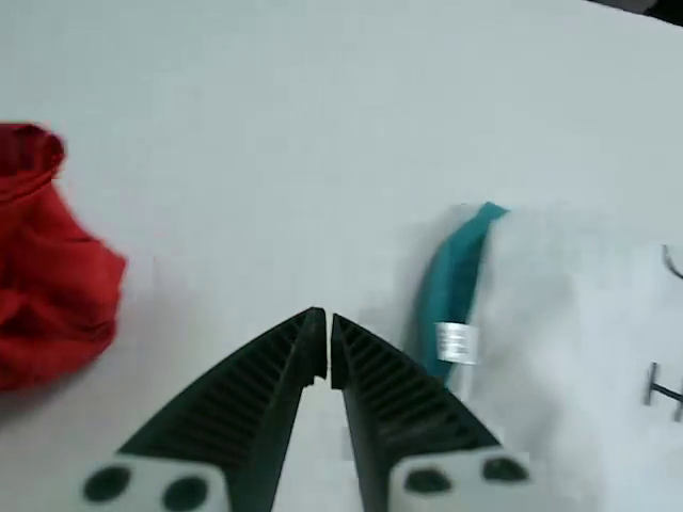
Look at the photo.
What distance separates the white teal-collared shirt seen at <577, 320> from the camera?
0.184 metres
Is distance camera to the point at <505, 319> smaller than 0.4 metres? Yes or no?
yes
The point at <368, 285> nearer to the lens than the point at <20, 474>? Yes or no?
no
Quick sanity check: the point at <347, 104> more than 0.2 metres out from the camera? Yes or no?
yes
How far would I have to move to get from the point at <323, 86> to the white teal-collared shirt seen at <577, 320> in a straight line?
0.182 metres
